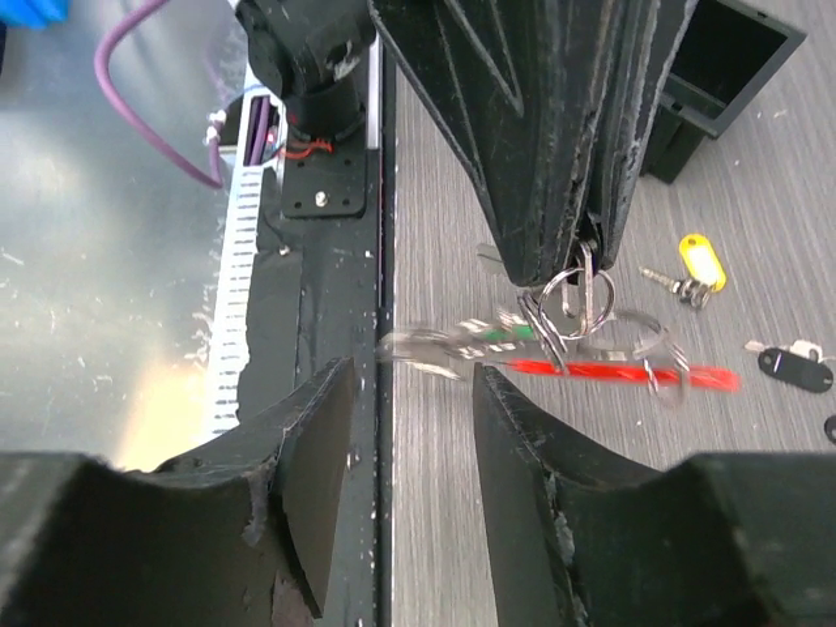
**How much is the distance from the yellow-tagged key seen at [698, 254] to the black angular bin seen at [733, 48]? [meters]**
0.166 meters

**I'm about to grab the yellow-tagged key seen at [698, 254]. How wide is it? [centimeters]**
2.4 centimeters

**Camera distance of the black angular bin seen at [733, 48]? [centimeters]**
39.8 centimeters

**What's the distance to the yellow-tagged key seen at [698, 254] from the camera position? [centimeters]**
39.0 centimeters

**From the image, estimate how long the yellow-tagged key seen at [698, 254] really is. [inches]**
1.9 inches

